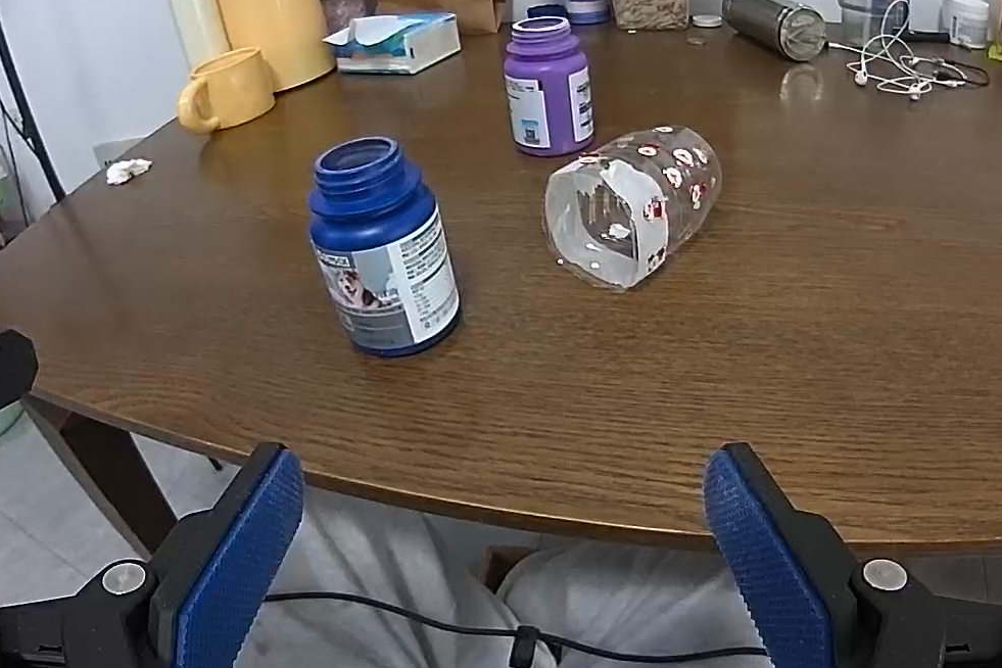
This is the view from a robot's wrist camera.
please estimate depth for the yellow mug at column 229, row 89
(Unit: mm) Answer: Somewhere near 659 mm.
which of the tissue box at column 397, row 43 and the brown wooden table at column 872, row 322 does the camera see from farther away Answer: It would be the tissue box.
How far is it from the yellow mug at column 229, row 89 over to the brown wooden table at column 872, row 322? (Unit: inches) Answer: They're about 26.6 in apart.
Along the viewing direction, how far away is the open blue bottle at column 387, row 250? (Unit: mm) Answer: 276 mm.
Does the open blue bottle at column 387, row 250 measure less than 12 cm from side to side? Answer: yes
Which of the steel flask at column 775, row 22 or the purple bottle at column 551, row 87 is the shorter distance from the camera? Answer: Going with the purple bottle.
